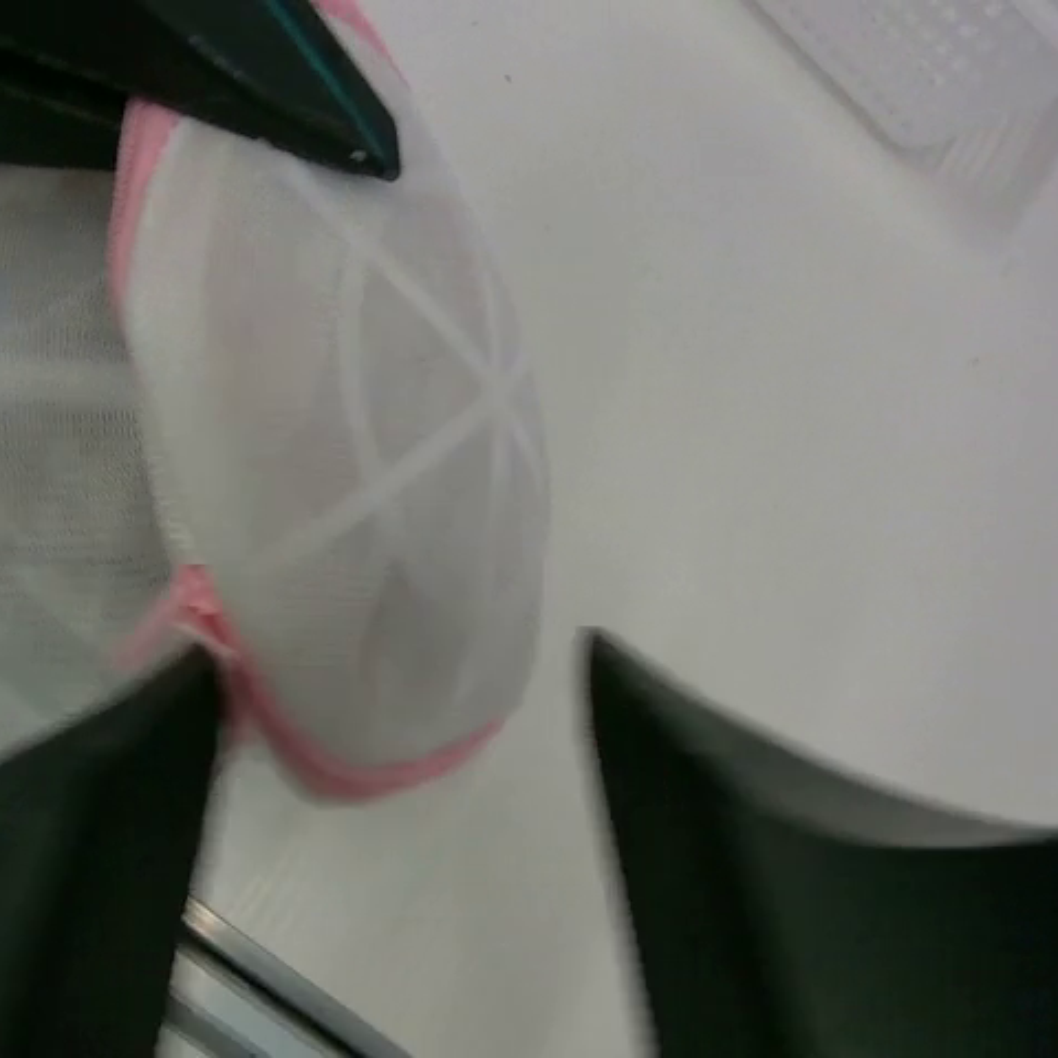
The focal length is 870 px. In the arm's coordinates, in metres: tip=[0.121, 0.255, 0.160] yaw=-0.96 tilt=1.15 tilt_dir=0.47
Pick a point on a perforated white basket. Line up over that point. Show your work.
Perforated white basket: pixel (933, 67)
Where the gripper would land: (392, 655)
Gap right in the image ≈ 0.295 m
Gap up in the image ≈ 0.298 m
Image right, in the arm's axes = (cos(yaw), sin(yaw)) = (cos(-0.96), sin(-0.96)) = (0.574, -0.819)
Image up, in the arm's axes = (-sin(yaw), cos(yaw)) = (0.819, 0.574)
Move = gap right × image right + gap up × image up = 0.295 × (0.574, -0.819) + 0.298 × (0.819, 0.574) = (0.413, -0.071) m
New position = tip + move = (0.121, 0.255) + (0.413, -0.071) = (0.534, 0.184) m
Length of the move = √(0.413² + (-0.071)²) = 0.419 m
Lined up already (within 0.02 m)? 0.419 ≥ 0.02, so no
